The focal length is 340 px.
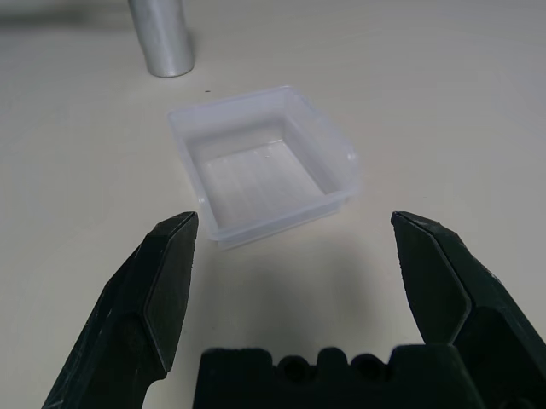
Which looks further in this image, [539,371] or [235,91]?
[235,91]

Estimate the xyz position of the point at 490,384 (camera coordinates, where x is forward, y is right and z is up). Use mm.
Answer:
(74, 50, -40)

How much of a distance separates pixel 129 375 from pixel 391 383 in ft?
0.176

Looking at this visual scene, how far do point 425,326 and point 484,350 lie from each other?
21 millimetres

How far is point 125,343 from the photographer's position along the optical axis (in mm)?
71

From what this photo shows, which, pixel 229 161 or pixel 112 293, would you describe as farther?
pixel 229 161

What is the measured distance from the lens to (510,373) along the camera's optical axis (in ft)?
0.226

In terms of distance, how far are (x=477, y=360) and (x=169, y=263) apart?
8.0 cm

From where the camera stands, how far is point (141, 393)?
77mm

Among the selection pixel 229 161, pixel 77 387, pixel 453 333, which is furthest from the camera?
pixel 229 161

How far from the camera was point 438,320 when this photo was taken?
0.089 meters

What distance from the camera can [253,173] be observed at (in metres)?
0.245

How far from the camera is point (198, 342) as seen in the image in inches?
6.40

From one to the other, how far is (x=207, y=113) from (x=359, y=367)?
0.686ft

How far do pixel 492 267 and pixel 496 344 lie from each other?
0.137 m

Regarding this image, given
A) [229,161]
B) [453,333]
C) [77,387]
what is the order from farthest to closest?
[229,161] → [453,333] → [77,387]

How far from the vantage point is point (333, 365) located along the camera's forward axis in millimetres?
60

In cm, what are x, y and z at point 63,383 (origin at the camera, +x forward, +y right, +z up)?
(5.9, -3.6, -3.2)

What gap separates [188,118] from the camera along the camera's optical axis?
23.2cm

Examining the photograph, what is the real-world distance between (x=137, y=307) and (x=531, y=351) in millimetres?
81

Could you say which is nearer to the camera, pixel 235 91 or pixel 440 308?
pixel 440 308

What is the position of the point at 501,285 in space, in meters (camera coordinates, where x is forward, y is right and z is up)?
(0.079, 0.056, -0.019)

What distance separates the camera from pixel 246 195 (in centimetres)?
23.0
